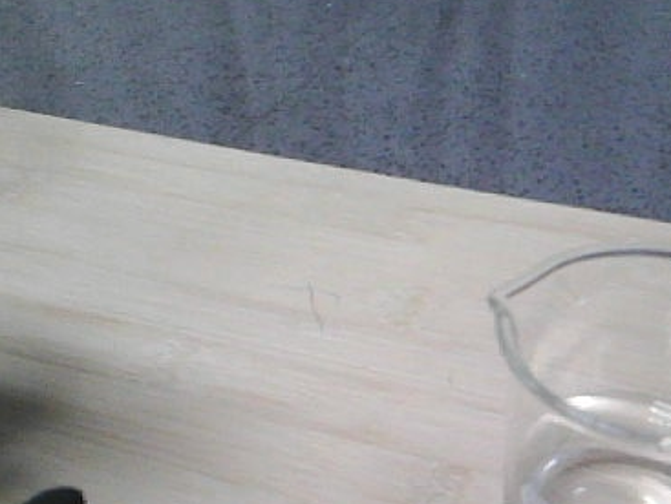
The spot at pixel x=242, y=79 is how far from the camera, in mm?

About 424 mm from the camera.

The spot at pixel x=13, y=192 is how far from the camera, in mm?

About 306 mm from the camera.

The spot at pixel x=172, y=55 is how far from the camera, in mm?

About 452 mm from the camera.

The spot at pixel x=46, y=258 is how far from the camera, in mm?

About 271 mm from the camera.

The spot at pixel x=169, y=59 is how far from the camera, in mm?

About 450 mm from the camera.

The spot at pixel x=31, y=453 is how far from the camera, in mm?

About 204 mm from the camera.

